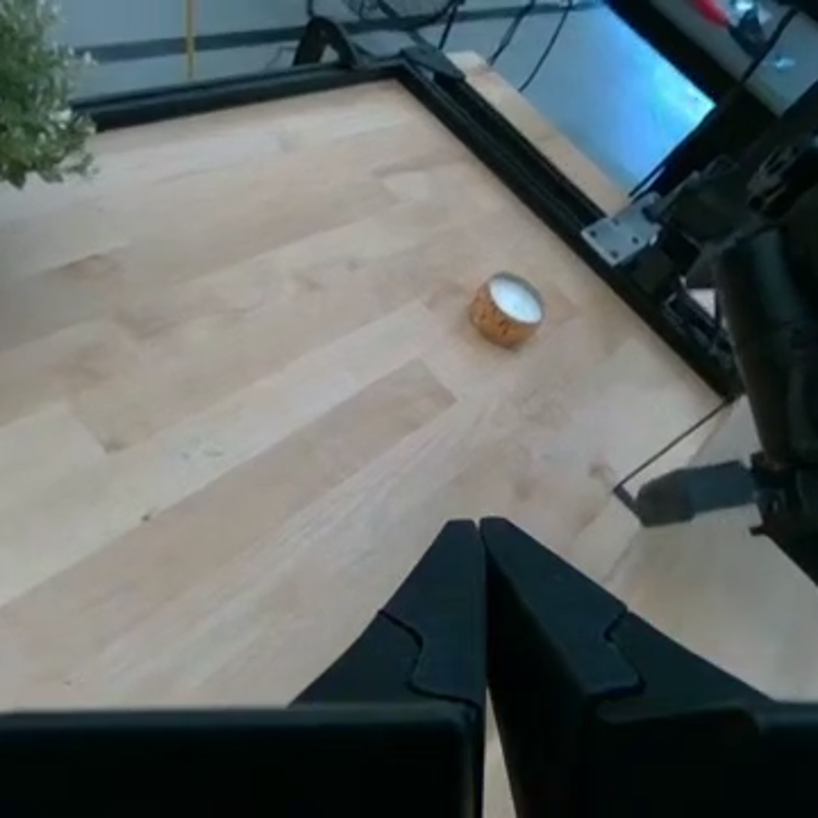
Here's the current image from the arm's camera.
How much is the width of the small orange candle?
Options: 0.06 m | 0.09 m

0.06 m

